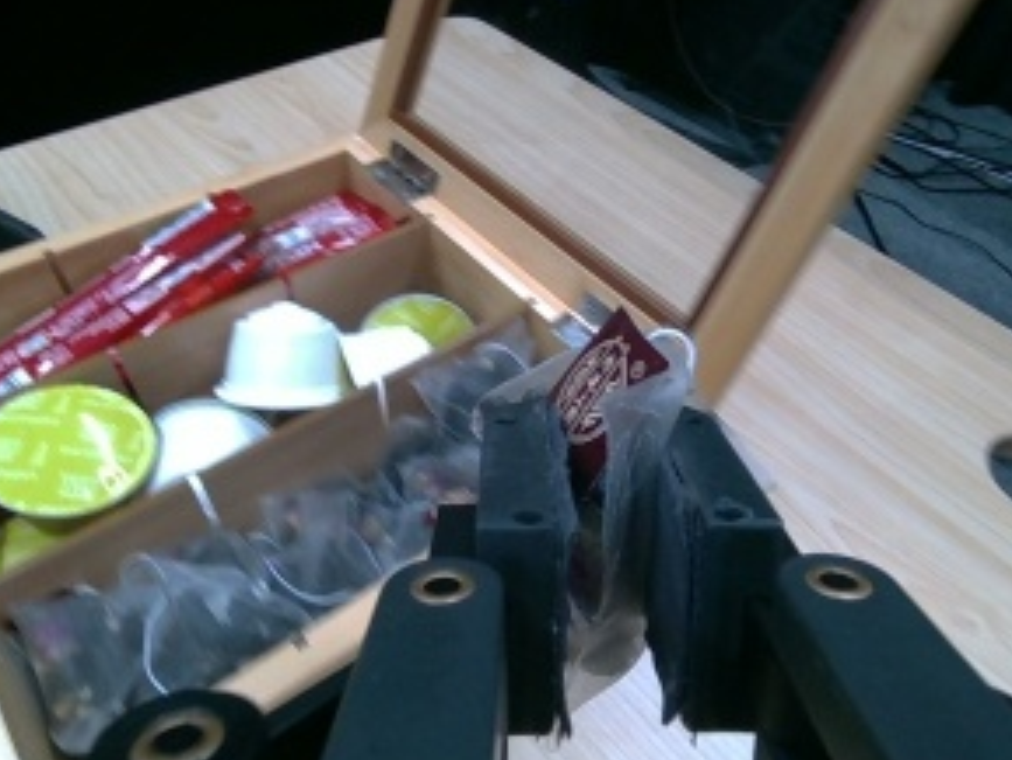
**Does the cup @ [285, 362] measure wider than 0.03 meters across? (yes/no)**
yes

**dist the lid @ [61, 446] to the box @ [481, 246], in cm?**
about 17.1 centimeters

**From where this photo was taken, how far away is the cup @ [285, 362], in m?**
about 0.278 meters

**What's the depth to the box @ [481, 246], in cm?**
about 32.0 centimeters

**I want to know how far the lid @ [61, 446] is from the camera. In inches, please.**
about 9.7 inches

